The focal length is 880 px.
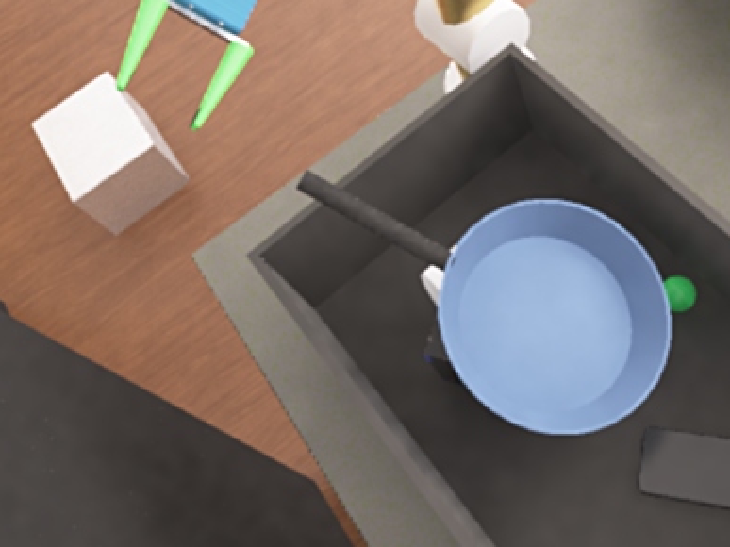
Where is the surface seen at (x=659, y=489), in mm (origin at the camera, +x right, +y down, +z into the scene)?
(309, 227, 916)

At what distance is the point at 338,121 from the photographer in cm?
247.2

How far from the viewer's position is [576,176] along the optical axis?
110.5 cm

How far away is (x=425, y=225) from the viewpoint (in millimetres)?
1149

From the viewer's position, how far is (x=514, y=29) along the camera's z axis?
104.7 centimetres

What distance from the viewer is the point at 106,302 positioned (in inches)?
97.24

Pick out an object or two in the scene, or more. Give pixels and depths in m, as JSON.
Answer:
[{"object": "phone", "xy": [713, 470], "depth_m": 0.904}, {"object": "pan", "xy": [540, 308], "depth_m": 0.909}]

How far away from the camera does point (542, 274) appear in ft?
3.02

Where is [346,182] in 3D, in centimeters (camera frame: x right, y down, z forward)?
(-2.1, -10.6, 101.2)

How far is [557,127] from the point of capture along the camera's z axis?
1.06 m

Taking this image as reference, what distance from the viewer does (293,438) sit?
2.12 m
